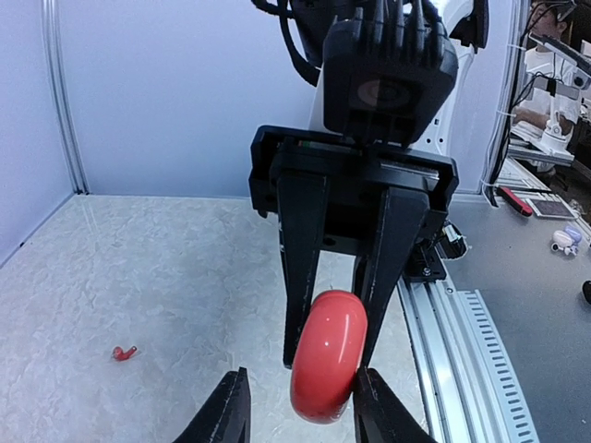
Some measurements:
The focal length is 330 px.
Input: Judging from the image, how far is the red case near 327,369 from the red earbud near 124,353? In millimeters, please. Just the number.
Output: 343
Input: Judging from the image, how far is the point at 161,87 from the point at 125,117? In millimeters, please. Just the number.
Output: 119
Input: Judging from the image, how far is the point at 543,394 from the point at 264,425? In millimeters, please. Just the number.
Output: 332
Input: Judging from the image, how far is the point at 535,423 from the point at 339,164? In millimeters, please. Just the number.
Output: 370
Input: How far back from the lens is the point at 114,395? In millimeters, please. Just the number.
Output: 287
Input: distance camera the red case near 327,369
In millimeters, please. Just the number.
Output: 89
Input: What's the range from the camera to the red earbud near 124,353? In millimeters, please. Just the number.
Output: 331
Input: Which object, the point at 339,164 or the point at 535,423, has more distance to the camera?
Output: point at 535,423
